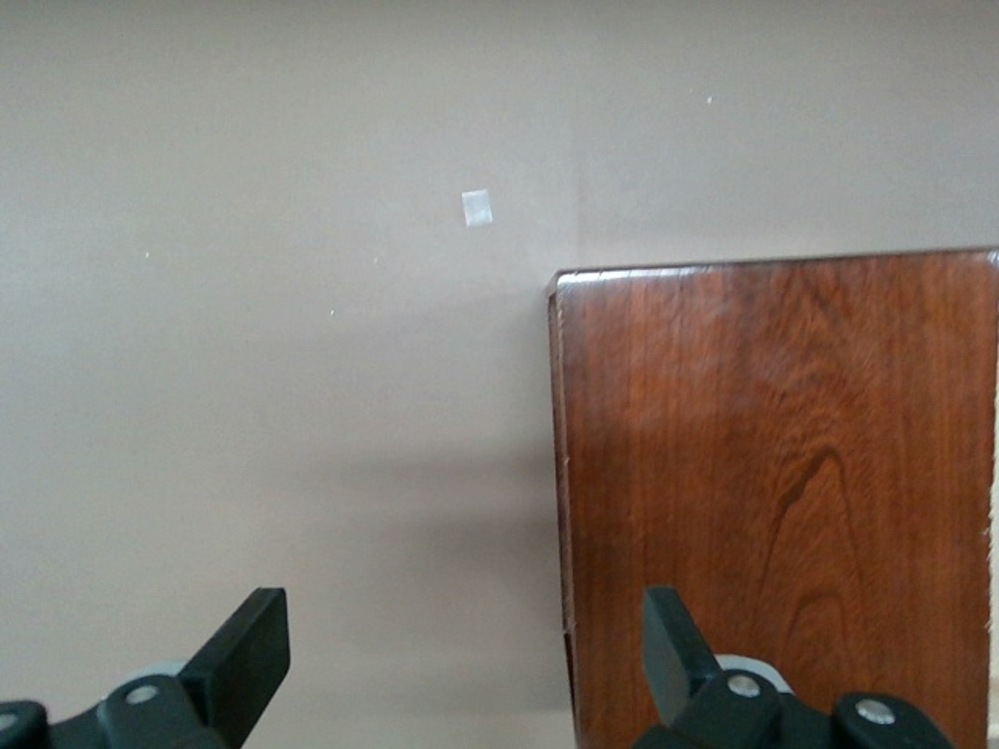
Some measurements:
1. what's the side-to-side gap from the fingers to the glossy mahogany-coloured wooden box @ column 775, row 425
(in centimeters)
17.1cm to the right.
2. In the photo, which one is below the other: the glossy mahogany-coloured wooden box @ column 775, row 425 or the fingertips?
The fingertips.
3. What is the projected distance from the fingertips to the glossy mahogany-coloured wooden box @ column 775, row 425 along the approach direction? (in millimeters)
Around 197mm.
